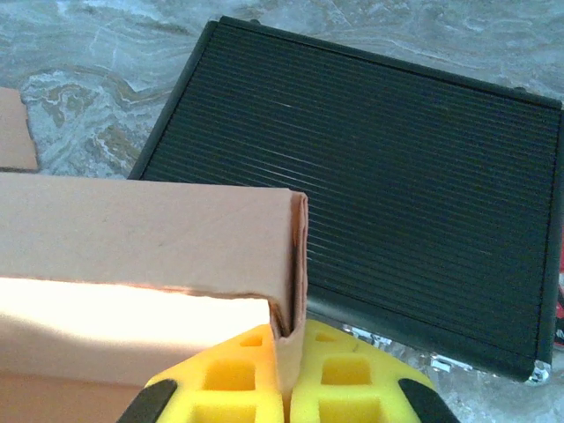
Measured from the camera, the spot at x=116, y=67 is 352 millimetres away.
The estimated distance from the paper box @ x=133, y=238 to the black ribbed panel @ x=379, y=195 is 187 millimetres.
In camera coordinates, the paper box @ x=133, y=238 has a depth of 75 millimetres.
